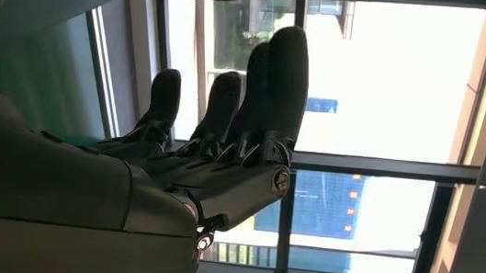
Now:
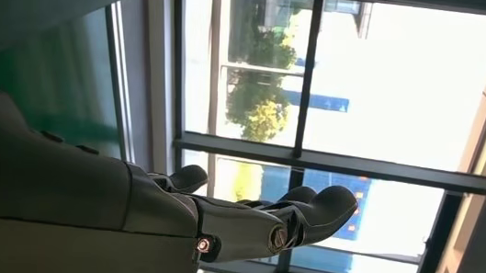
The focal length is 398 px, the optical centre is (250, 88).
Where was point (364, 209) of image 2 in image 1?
[359, 208]
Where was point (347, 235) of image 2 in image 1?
[344, 235]
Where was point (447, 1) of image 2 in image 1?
out of view
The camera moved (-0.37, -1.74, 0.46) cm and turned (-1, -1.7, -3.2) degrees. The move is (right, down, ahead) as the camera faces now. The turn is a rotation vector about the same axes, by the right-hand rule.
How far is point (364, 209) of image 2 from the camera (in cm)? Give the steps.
In image 1: (359, 208)
Lens distortion: small
With the camera's turn undone = (359, 208) rotated by (1, 1.7, 3.2) degrees = (364, 208)
Parallax in y = 208 − 209 = -1 px, too small to triangulate
Estimated depth ≈ 358.4 cm
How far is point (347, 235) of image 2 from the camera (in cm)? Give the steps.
In image 1: (344, 235)
Lens distortion: small
With the camera's turn undone = (344, 235) rotated by (1, 1.7, 3.2) degrees = (348, 234)
Parallax in x = 348 − 347 = 1 px, too small to triangulate
Estimated depth ≈ 374.5 cm
